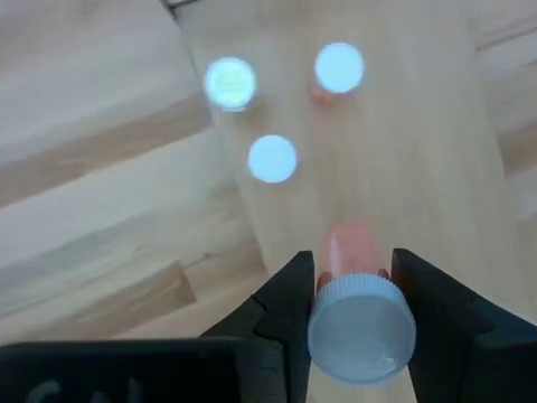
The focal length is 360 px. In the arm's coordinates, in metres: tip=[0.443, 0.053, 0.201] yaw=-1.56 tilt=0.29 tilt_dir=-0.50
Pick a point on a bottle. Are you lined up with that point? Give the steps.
Bottle: pixel (355, 302)
Where the gripper would land: (350, 268)
Error right in the image ≈ -0.007 m
Error up in the image ≈ 0.002 m
Image right, in the arm's axes = (cos(yaw), sin(yaw)) = (cos(-1.56), sin(-1.56)) = (0.011, -1.000)
Image up, in the arm's axes = (-sin(yaw), cos(yaw)) = (1.000, 0.011)
Move = error right × image right + error up × image up = -0.007 × (0.011, -1.000) + 0.002 × (1.000, 0.011) = (0.002, 0.007) m
Target = tip + move = (0.443, 0.053) + (0.002, 0.007) = (0.445, 0.060) m
Length of the move = √(0.002² + 0.007²) = 0.007 m
Lined up (within 0.02 m)? 0.007 < 0.02, so yes
